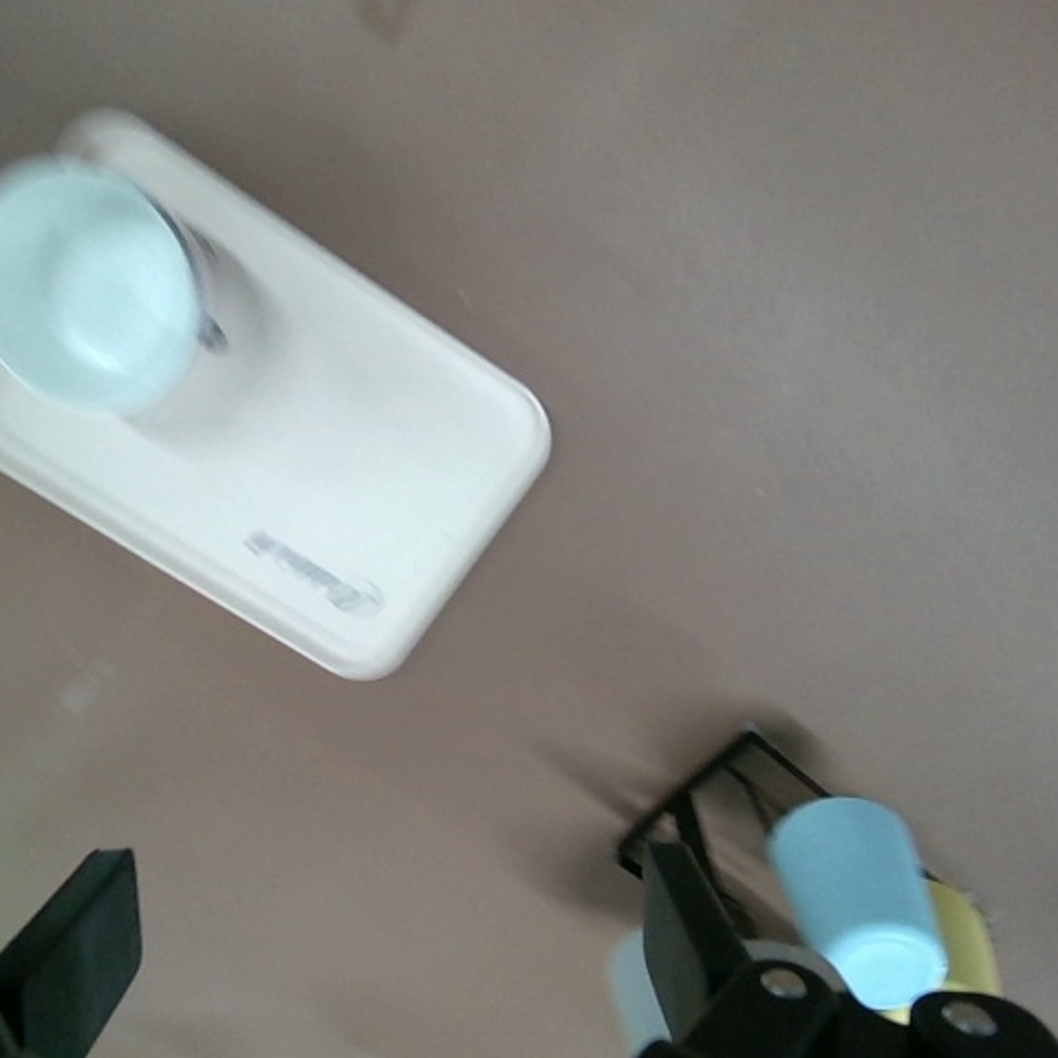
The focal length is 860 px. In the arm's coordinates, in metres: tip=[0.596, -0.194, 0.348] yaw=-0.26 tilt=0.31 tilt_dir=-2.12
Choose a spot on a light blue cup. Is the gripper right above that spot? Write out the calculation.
Light blue cup: pixel (847, 865)
Where the gripper would land: (486, 413)
Gap right in the picture ~ 0.192 m
Gap up in the picture ~ -0.204 m
Picture right, in the arm's axes = (cos(yaw), sin(yaw)) = (cos(-0.26), sin(-0.26)) = (0.966, -0.257)
Picture up, in the arm's axes = (-sin(yaw), cos(yaw)) = (0.257, 0.966)
Move = gap right * picture right + gap up * picture up = 0.192 * (0.966, -0.257) + (-0.204) * (0.257, 0.966) = (0.133, -0.246) m
Goal = tip + move = (0.596, -0.194) + (0.133, -0.246) = (0.729, -0.440) m
Length of the move = sqrt(0.133**2 + (-0.246)**2) = 0.280 m
Lined up (within 0.02 m)? 0.280 >= 0.02, so no
